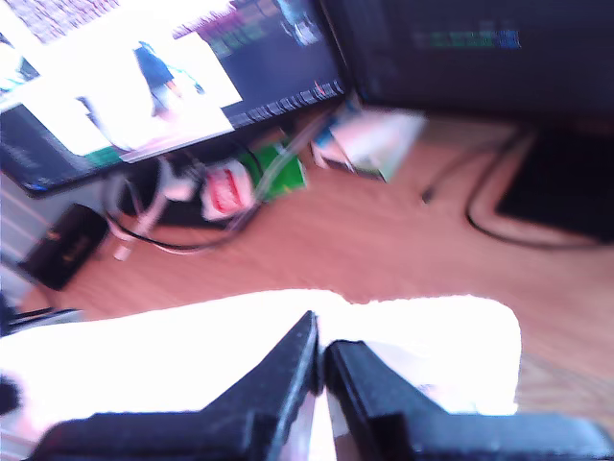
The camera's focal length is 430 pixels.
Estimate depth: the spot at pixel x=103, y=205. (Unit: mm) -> 931 millimeters.
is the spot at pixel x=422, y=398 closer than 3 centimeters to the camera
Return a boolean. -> False
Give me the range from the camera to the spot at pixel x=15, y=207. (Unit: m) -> 0.865 meters.
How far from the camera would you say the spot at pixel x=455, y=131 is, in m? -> 0.625 meters.
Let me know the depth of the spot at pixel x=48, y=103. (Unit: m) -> 0.620 meters.
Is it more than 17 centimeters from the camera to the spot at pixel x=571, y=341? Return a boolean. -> True
